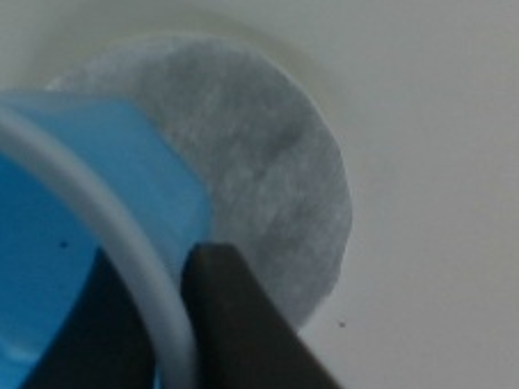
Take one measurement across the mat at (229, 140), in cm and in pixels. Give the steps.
True size: about 7.4 cm
Edges: (131, 44), (343, 252)
Size in pixels = sqrt((343 - 131)^2 + (252 - 44)^2) = 297 px
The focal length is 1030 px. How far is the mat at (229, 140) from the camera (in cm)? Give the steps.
Distance = focal length * true size / size in pixels = 1030 * 7.4 / 297 = 25.7 cm
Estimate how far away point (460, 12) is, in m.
0.256
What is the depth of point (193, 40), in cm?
26.1
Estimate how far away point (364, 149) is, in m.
0.262
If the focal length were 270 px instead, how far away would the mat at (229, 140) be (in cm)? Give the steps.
Distance = focal length * true size / size in pixels = 270 * 7.4 / 297 = 6.7 cm
